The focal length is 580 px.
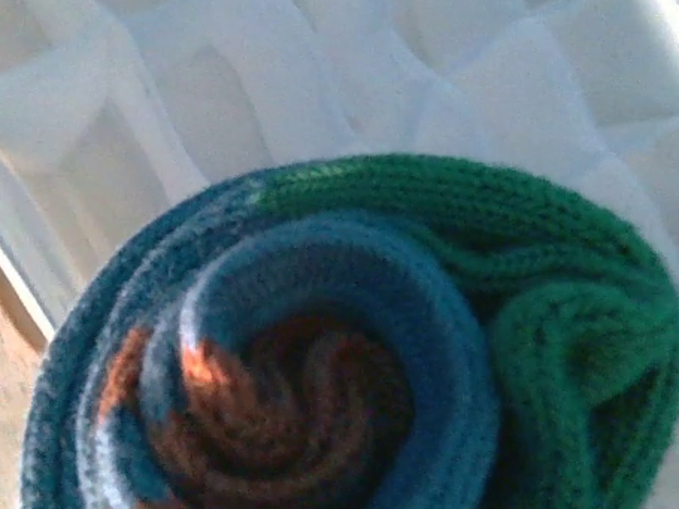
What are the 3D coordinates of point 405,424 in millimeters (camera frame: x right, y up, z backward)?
(7, -19, -66)

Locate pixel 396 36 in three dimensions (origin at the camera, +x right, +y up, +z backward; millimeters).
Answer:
(25, 98, -269)

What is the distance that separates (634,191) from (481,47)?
0.357ft

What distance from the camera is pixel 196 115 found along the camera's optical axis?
0.721ft

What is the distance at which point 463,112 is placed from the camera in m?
0.278

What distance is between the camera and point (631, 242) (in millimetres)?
71

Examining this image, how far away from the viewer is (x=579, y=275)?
0.225 feet

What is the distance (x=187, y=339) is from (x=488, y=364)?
33 mm

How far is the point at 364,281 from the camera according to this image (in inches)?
2.68

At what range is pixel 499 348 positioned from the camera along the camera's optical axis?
64mm

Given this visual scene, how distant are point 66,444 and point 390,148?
21.5 cm

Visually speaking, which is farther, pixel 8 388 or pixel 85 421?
pixel 8 388

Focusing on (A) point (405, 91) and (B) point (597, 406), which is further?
(A) point (405, 91)

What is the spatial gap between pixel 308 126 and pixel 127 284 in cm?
18.6

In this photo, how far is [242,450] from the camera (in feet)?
0.201

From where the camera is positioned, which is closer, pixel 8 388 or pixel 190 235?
pixel 190 235

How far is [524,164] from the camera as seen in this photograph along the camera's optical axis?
0.288 meters
